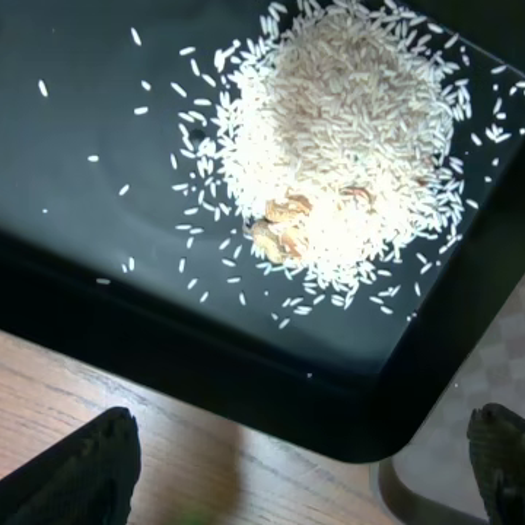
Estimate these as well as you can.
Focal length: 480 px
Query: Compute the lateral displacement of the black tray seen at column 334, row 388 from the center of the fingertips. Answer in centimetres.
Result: right by 1.7
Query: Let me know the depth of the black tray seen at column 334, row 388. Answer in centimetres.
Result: 23.8
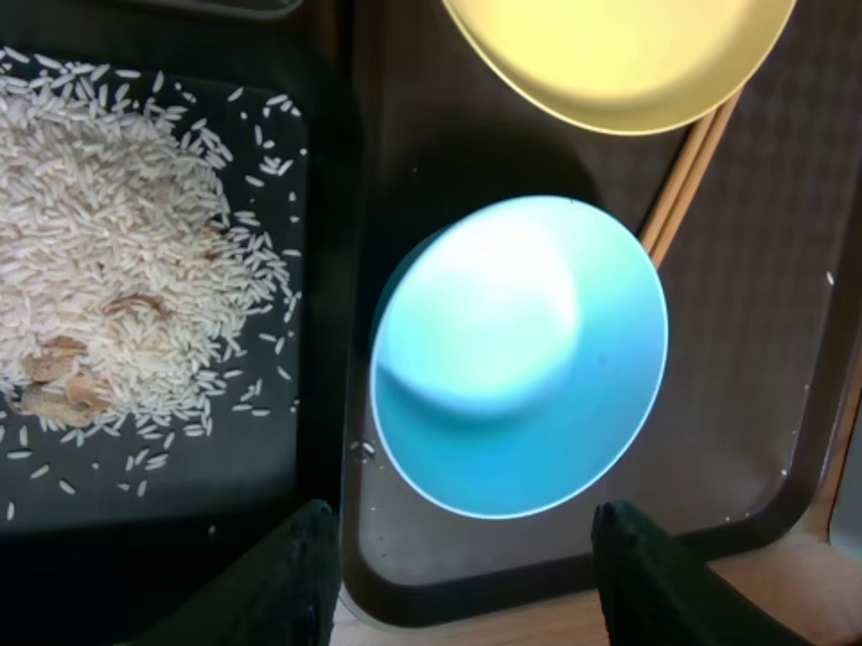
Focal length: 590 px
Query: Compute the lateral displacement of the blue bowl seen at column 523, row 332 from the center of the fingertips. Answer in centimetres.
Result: right by 2.7
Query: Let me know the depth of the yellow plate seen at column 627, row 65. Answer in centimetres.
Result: 24.4
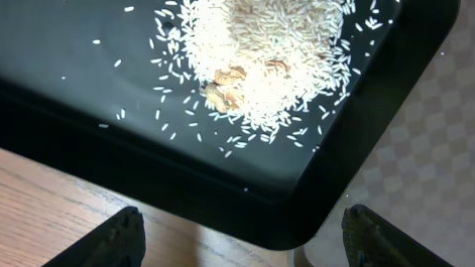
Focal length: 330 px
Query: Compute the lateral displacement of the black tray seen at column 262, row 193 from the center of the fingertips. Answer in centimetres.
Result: right by 1.6
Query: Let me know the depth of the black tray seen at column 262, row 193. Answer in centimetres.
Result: 23.9
